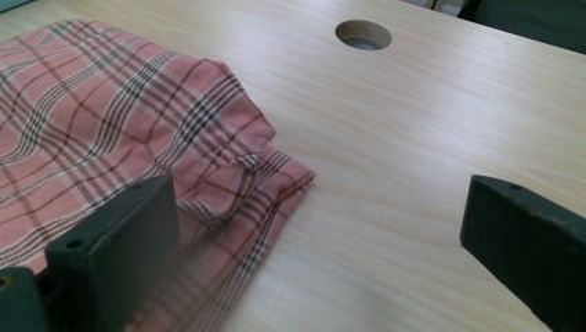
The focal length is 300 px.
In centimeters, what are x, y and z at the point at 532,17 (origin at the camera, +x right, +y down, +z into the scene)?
(62.7, -38.7, 77.9)

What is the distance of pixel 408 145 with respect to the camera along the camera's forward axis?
0.608 ft

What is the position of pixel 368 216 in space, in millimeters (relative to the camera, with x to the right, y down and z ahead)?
(39, 26, 154)

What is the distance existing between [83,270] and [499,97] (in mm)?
261

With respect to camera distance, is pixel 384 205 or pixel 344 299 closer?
pixel 344 299

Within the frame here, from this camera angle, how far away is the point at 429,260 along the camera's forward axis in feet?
0.467

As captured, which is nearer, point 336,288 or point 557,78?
point 336,288

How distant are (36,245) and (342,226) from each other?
133mm

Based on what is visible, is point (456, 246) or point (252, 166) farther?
point (456, 246)

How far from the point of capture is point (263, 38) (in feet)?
0.815

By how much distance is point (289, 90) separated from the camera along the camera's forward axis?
0.210m

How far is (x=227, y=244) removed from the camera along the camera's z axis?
127 millimetres

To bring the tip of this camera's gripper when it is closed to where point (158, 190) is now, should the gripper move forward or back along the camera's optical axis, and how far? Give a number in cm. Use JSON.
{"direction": "back", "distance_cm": 3.6}

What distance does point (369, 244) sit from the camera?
0.146 meters

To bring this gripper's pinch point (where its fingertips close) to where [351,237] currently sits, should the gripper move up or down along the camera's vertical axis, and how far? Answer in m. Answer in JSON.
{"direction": "down", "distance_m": 0.028}

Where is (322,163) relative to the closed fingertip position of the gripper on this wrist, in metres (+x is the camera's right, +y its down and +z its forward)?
(0.008, -0.007, 0.060)

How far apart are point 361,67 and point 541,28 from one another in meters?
0.830

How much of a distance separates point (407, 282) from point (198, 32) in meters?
0.237

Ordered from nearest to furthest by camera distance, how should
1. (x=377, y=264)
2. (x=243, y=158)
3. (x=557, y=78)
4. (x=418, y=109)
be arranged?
(x=243, y=158) < (x=377, y=264) < (x=418, y=109) < (x=557, y=78)

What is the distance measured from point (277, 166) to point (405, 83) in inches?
5.07

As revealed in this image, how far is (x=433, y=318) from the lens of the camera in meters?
0.127

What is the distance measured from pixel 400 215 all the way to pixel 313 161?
0.055 metres

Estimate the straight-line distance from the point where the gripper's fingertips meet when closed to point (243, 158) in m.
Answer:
0.030

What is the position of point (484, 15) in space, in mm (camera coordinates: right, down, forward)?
(501, -391, 778)

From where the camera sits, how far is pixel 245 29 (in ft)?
0.834

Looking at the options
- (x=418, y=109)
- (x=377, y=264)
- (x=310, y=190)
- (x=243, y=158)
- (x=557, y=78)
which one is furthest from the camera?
(x=557, y=78)

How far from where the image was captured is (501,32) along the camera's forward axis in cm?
27.8
